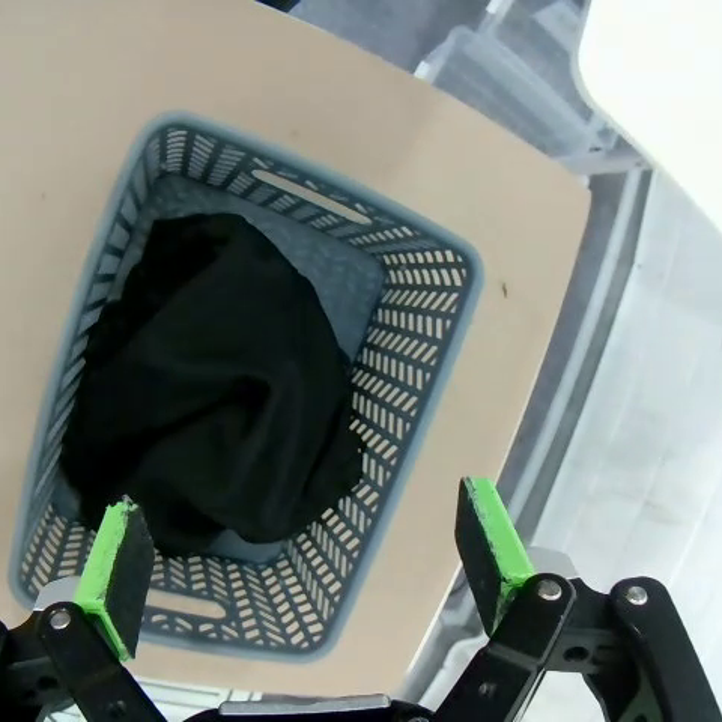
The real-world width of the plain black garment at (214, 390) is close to 18.0 centimeters.
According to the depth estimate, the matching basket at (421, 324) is 37.2 centimeters from the camera.
